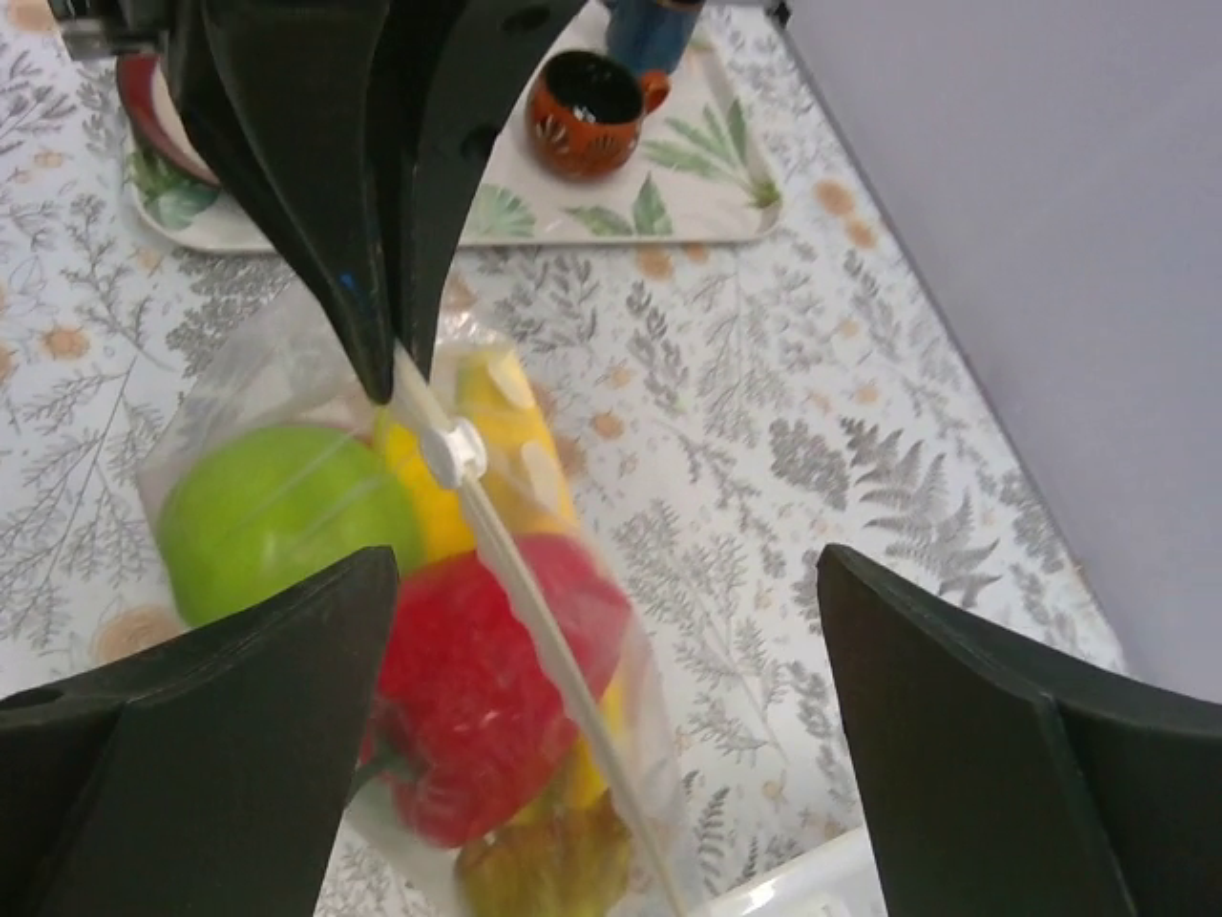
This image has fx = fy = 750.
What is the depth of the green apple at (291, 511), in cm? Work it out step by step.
Physical size ≈ 7.2 cm
Endpoints: (160, 545), (400, 483)
Apparent size = √((400 − 160)² + (545 − 483)²) = 248 px
Distance = focal length × physical size ÷ apparent size = 750 × 7.2 ÷ 248 = 21.8 cm
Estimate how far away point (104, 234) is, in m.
0.43
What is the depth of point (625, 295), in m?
0.53
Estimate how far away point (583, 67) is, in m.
0.52
